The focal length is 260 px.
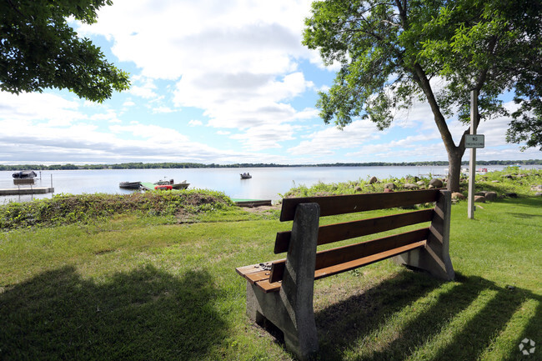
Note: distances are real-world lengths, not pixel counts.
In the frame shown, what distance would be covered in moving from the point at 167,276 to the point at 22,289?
1773mm

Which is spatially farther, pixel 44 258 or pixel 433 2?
pixel 433 2

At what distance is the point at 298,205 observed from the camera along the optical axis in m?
2.11

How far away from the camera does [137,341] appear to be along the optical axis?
240 centimetres

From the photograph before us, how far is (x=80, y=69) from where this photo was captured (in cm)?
461

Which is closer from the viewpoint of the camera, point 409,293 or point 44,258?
point 409,293

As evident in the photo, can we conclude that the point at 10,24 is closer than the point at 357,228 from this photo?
No

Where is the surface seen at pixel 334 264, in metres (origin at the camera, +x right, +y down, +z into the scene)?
(0.65, 0.86, 2.63)

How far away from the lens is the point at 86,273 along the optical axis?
395cm

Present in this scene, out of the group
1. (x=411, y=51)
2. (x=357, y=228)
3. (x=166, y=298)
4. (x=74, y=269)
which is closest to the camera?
(x=357, y=228)

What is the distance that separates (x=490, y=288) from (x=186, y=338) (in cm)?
374

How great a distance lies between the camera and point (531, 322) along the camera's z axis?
2.59m

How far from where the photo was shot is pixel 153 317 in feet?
9.12

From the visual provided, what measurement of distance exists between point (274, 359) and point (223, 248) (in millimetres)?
3190

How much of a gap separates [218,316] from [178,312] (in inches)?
18.8

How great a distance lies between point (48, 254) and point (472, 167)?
37.3 ft

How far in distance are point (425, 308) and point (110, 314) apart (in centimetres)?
350

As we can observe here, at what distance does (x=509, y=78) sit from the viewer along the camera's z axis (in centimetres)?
1192

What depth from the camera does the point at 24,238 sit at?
18.6 feet

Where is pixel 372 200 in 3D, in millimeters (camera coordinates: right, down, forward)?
(1026, 203, 2625)

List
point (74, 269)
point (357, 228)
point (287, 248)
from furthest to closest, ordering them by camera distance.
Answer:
1. point (74, 269)
2. point (357, 228)
3. point (287, 248)

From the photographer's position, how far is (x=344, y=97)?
1430 centimetres

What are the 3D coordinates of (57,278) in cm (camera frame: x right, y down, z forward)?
(-309, 143, 376)
